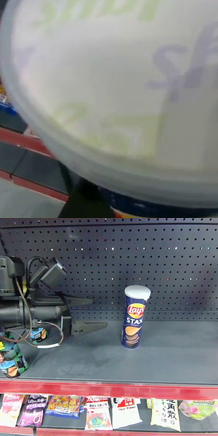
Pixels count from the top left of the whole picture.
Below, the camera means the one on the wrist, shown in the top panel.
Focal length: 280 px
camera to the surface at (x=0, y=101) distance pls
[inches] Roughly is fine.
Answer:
31 inches
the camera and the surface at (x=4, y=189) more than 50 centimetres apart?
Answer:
yep
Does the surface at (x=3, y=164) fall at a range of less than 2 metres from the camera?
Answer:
yep
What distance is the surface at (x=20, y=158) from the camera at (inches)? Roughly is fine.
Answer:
47 inches
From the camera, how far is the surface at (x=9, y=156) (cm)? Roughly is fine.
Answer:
120 centimetres
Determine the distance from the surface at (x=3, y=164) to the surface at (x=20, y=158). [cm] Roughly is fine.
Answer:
7 centimetres
